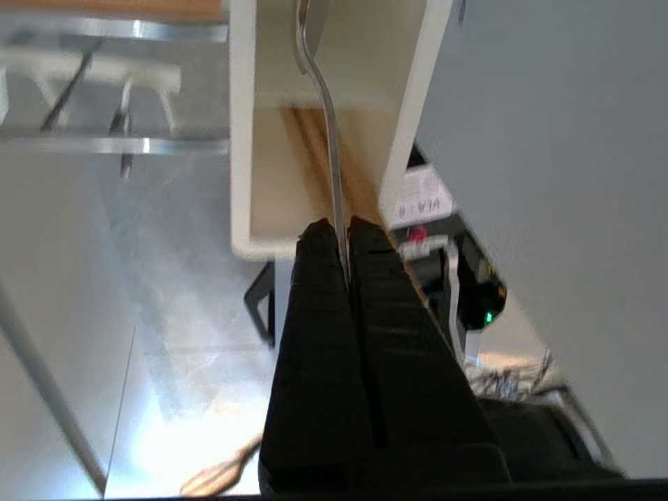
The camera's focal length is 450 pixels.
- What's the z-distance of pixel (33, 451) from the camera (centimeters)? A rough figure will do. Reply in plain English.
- Maybe 46 centimeters.
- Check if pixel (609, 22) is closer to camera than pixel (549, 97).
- yep
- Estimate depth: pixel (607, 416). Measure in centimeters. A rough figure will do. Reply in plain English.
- Depth: 20 centimeters.
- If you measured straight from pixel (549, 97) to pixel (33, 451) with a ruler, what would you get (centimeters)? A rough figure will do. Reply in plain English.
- Close to 57 centimeters.
